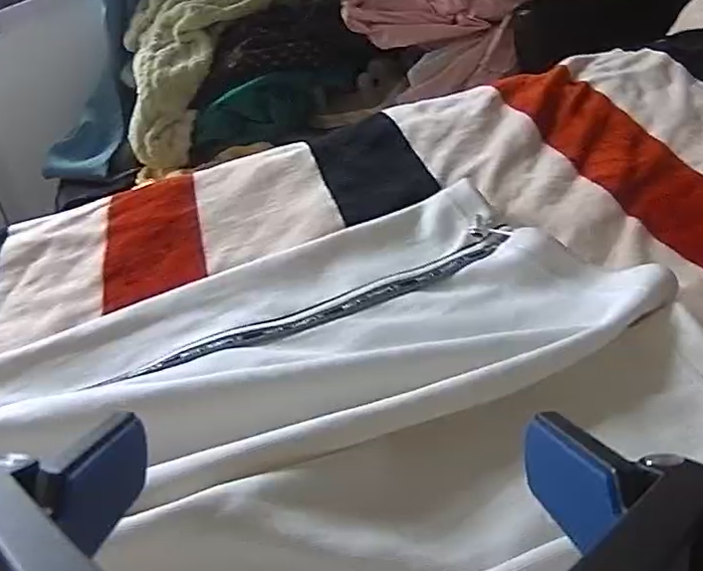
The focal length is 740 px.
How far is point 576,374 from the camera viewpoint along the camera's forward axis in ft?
1.23

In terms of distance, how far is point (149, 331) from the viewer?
53.6 cm

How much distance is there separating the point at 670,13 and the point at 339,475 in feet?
3.91

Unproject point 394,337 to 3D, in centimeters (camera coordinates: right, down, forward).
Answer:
(2.7, 3.3, 46.3)

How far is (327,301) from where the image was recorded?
20.37 inches

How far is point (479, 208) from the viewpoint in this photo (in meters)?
0.58

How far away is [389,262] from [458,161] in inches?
6.10

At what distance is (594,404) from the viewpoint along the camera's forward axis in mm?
358

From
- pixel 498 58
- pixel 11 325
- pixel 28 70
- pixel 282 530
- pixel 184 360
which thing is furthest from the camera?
pixel 28 70

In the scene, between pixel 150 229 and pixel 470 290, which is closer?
pixel 470 290

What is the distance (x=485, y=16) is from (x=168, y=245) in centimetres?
91.1

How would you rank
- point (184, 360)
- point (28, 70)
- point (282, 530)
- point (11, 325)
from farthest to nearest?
point (28, 70) → point (11, 325) → point (184, 360) → point (282, 530)

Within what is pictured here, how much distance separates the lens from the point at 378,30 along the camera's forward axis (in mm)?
1363

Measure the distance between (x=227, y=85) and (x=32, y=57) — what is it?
64.6cm

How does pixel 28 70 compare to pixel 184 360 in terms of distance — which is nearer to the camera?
pixel 184 360

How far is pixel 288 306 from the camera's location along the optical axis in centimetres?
52.7

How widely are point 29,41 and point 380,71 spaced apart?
0.92m

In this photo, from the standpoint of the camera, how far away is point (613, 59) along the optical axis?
0.76m

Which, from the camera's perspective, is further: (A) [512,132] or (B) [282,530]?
(A) [512,132]

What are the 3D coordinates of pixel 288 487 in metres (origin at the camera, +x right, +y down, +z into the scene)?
(-0.031, 0.100, 0.355)

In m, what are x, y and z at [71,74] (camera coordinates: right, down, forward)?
(-0.696, -0.523, 1.702)

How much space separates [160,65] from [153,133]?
0.480 ft

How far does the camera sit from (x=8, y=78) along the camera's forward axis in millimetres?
1670
